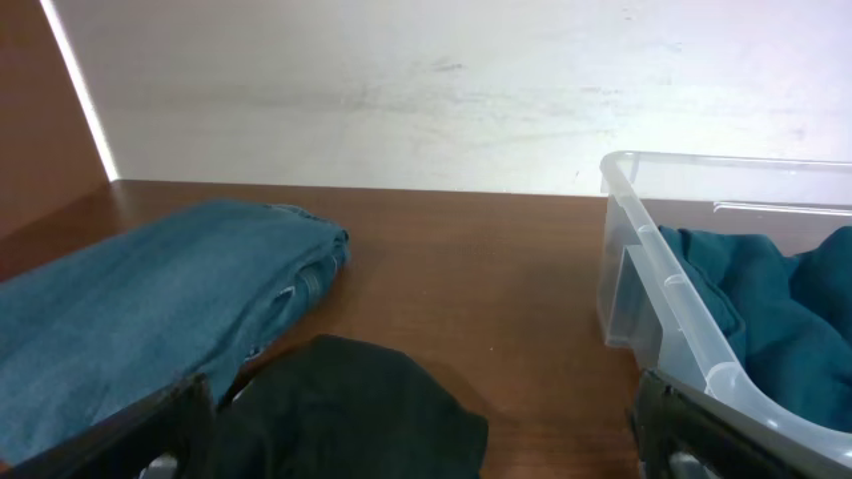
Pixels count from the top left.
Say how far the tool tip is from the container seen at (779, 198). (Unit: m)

0.391 meters.

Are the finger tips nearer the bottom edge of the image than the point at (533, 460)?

No.

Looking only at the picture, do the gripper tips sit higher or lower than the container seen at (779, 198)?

Lower.

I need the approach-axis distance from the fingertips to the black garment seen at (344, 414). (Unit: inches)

4.1 inches.

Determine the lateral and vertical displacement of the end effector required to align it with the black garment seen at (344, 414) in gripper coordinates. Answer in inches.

Left by 1.8 inches and down by 4.9 inches.

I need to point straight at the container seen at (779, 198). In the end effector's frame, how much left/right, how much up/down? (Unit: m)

Right by 0.288 meters and down by 0.051 meters.

